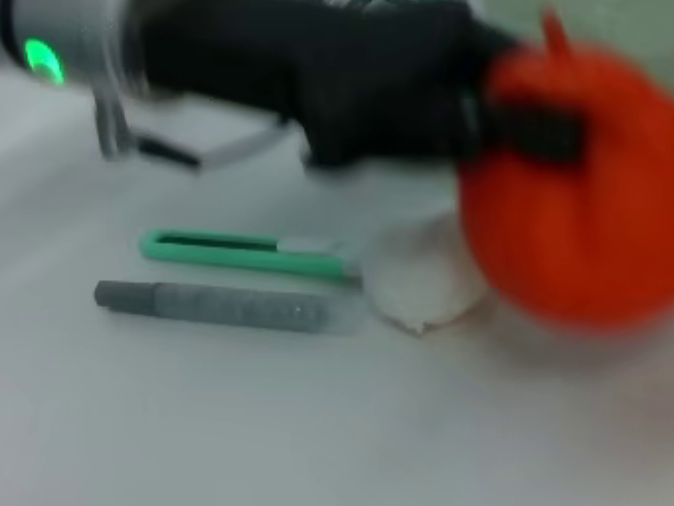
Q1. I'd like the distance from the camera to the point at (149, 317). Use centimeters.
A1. 52.2

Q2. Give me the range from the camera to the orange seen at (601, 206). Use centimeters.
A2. 35.2

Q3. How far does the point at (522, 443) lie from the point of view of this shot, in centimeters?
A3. 40.3

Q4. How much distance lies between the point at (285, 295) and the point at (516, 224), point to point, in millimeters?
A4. 144

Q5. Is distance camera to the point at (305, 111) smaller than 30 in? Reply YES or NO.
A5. YES

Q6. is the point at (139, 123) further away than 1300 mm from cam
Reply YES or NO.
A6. NO

